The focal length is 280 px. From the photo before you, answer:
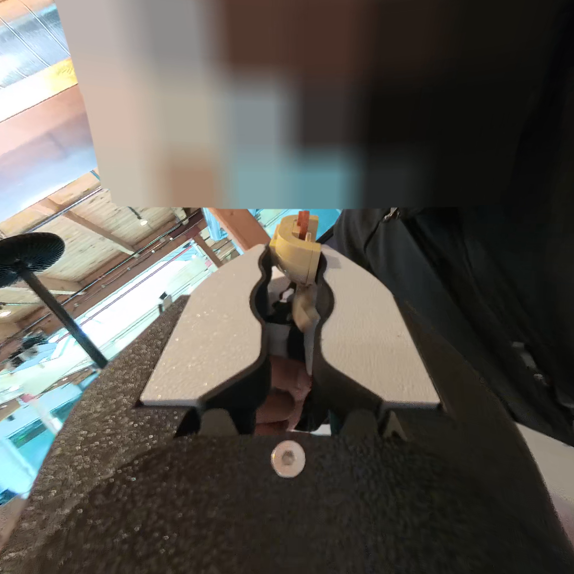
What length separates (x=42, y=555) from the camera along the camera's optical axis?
0.04 metres

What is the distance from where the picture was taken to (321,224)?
3766mm

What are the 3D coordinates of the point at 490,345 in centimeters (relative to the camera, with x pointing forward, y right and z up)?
(25.4, 18.9, -5.3)

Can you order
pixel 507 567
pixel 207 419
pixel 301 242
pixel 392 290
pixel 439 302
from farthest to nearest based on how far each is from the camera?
pixel 392 290
pixel 439 302
pixel 301 242
pixel 207 419
pixel 507 567

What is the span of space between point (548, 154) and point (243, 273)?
0.21m

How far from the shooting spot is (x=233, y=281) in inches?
3.96

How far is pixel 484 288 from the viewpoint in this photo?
23.3 centimetres

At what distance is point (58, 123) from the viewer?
1756mm

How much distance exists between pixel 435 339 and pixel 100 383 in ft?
0.29

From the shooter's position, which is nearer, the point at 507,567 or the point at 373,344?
the point at 507,567

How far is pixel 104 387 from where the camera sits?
0.220 feet

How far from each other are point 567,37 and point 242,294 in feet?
0.76

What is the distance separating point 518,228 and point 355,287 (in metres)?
0.18

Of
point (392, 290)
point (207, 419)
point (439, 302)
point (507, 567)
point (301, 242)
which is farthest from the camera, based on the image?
point (392, 290)

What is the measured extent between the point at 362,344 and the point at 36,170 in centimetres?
239.4

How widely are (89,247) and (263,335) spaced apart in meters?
5.94

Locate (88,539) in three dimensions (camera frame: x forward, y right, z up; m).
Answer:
(0.043, -0.029, -0.037)

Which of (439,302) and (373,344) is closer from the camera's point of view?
(373,344)

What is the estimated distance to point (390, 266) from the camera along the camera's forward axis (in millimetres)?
335

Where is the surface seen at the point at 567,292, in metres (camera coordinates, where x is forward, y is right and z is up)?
(0.178, 0.186, -0.003)

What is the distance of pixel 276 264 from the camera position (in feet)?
0.41

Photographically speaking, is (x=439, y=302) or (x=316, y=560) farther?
(x=439, y=302)

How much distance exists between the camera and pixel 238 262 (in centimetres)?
11.1
